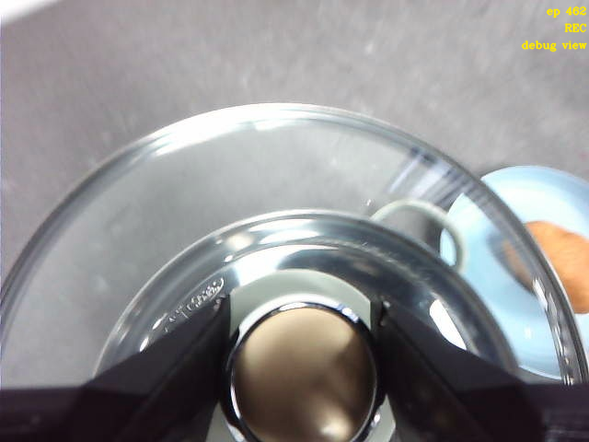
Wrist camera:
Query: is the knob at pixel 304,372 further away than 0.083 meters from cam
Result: Yes.
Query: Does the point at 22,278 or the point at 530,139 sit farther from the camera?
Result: point at 530,139
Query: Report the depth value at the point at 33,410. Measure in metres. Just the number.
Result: 0.05
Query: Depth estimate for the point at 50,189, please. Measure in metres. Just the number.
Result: 0.42
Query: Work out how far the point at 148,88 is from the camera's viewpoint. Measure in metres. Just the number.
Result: 0.47
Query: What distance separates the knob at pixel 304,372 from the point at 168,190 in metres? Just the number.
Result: 0.37
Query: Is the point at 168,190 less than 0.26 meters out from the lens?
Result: No.
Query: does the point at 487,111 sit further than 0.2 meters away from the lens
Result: Yes.
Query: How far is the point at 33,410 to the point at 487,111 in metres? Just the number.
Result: 0.52
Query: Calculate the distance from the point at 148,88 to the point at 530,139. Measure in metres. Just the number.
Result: 0.43
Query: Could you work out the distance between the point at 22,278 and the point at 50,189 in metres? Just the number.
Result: 0.29
